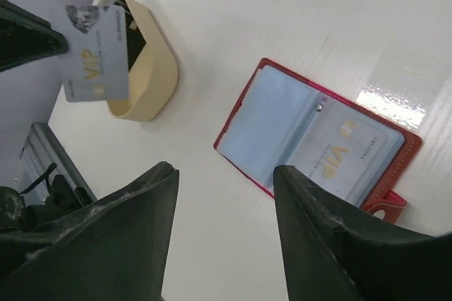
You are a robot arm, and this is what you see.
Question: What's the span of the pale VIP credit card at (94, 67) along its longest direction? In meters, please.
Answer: 0.079

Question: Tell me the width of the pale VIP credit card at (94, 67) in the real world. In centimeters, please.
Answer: 4.9

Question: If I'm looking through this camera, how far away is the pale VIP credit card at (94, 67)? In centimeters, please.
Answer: 26.9

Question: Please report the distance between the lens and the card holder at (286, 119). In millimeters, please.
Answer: 277

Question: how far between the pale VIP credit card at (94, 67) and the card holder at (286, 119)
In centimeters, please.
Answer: 16.7

